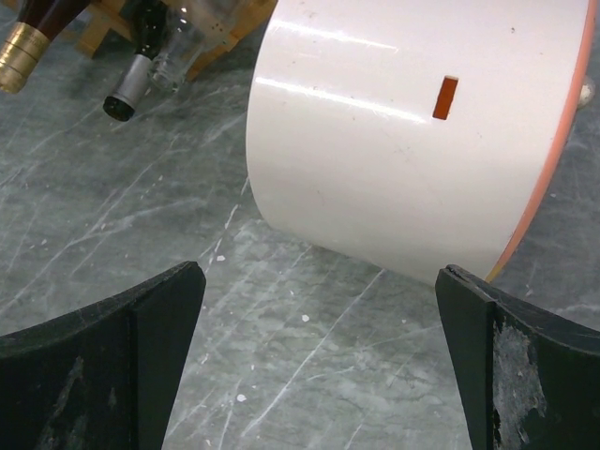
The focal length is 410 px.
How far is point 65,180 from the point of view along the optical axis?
0.506m

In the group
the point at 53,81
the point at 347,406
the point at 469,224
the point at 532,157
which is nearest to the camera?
the point at 532,157

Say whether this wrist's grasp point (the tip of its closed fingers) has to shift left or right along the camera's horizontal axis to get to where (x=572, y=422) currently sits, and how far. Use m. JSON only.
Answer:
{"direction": "right", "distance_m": 0.038}

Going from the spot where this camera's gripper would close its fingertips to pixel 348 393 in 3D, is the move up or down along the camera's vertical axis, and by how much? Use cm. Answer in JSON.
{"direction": "down", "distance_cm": 13.9}

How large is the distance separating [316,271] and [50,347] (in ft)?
1.165

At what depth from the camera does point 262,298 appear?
1.385ft

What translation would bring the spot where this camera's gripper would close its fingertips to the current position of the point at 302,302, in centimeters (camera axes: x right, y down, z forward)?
(-0.4, 6.0, 26.6)

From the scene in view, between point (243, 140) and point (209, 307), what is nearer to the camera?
point (209, 307)

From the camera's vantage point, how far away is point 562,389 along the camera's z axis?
65mm

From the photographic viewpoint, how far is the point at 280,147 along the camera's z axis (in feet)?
0.794

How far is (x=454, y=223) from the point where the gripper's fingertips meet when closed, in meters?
0.108

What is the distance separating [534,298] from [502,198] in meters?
0.243

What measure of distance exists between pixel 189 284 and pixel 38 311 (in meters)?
0.392

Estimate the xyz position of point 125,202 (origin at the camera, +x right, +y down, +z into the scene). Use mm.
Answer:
(-200, -26, 485)

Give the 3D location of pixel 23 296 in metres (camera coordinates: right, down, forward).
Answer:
(-0.293, 0.076, 0.456)

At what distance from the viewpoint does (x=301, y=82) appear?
0.739 feet

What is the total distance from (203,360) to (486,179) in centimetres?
31.9

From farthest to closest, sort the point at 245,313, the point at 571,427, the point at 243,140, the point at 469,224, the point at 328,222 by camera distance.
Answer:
the point at 243,140 > the point at 245,313 > the point at 328,222 > the point at 469,224 > the point at 571,427

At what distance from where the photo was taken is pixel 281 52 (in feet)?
0.748

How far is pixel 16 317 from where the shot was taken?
44.8 centimetres

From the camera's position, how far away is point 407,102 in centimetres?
20.8

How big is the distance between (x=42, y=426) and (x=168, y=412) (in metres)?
0.058

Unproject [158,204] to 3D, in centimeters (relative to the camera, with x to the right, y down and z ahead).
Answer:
(-16.0, -2.3, 47.8)

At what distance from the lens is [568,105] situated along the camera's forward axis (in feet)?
0.608

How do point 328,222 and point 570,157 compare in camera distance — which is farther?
point 570,157

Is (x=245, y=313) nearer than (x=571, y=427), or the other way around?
(x=571, y=427)

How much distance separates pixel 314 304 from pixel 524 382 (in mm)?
339
